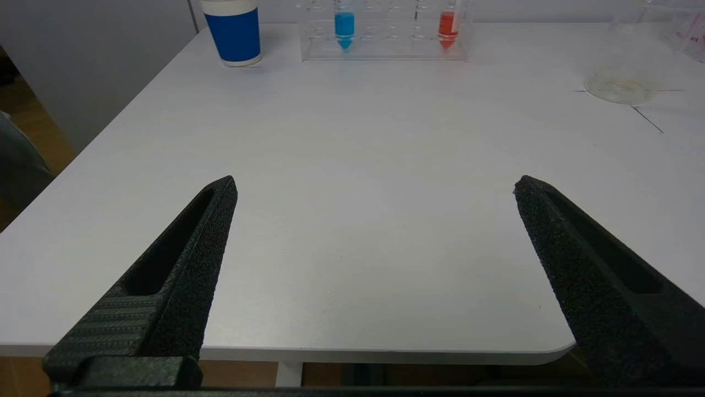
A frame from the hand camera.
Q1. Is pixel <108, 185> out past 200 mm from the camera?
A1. yes

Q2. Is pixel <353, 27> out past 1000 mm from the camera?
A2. no

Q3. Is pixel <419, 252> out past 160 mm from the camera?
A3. yes

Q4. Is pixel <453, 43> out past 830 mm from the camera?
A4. no

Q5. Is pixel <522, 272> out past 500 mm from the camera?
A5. no

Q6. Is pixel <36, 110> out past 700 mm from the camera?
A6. yes

